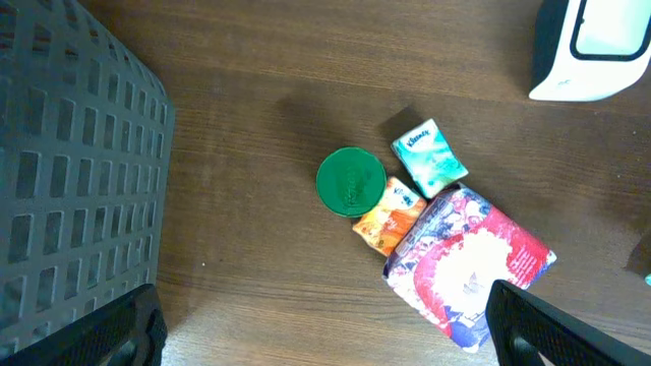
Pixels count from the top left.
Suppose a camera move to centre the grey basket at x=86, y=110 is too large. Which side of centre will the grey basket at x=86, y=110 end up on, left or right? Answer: right
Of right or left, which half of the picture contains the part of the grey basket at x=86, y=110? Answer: left
